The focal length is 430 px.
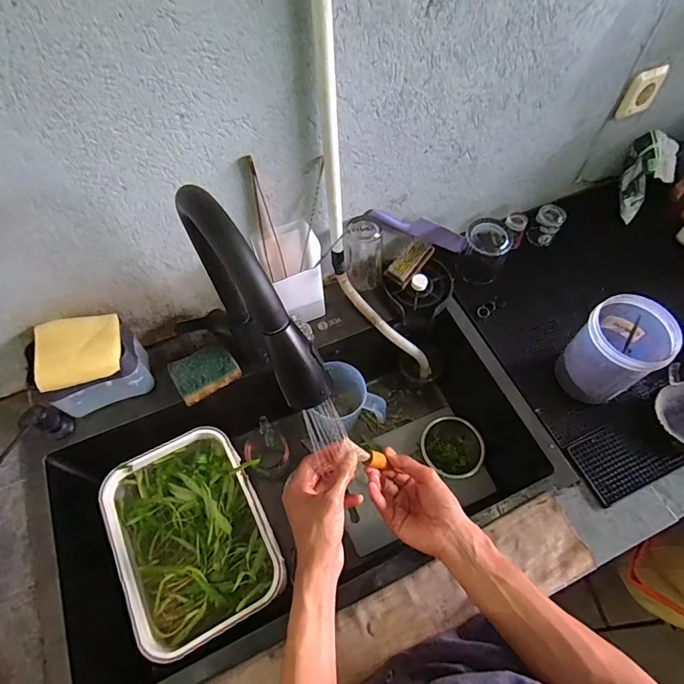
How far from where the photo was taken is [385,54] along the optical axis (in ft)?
1.672

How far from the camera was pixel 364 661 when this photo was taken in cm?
51.6

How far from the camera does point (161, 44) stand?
416 mm

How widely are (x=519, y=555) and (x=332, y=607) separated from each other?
0.288m

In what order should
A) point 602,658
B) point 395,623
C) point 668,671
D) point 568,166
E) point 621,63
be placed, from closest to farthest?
point 602,658, point 395,623, point 621,63, point 568,166, point 668,671

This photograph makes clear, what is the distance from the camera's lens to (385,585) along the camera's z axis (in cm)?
56.4

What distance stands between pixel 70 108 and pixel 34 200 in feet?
0.378

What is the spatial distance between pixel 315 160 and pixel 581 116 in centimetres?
48.8

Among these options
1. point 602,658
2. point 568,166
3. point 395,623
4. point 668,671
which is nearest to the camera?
point 602,658

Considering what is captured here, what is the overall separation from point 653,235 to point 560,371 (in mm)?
402

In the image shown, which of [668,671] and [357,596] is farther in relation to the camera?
[668,671]

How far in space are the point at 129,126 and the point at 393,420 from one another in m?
0.661

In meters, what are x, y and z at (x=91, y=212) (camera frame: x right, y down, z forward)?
(-0.294, -0.152, 0.518)

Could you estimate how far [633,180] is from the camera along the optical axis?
32.53 inches

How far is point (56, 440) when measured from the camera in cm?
67.4

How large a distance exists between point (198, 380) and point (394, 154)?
45.9 centimetres

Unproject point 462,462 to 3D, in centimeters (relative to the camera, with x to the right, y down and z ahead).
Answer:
(23.3, 23.3, 81.2)

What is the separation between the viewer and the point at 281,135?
21.36 inches

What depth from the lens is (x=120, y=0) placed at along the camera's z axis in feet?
1.239

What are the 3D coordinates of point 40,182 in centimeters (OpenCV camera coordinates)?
(-31.9, -16.9, 46.8)

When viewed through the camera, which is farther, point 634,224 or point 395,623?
point 634,224

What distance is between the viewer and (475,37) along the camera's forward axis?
1.763 ft

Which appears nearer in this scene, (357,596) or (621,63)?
(357,596)
